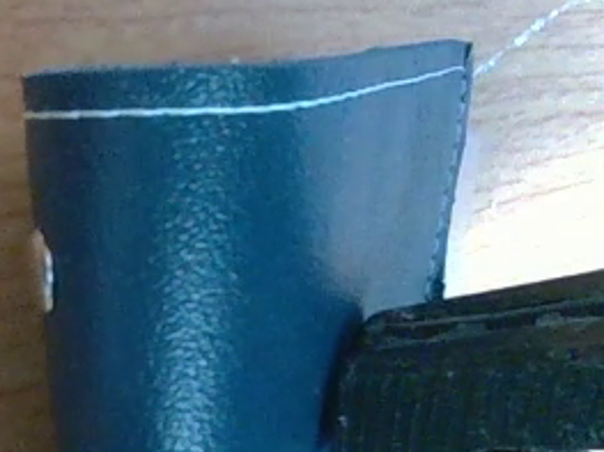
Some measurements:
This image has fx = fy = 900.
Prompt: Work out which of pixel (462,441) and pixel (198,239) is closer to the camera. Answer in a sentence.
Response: Pixel (198,239) is nearer.

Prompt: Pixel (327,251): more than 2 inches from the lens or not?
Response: Yes

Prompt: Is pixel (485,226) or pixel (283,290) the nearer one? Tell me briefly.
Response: Pixel (283,290), by the look of it.

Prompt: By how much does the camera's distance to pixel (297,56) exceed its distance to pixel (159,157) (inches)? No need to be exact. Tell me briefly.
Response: Close to 2 inches.

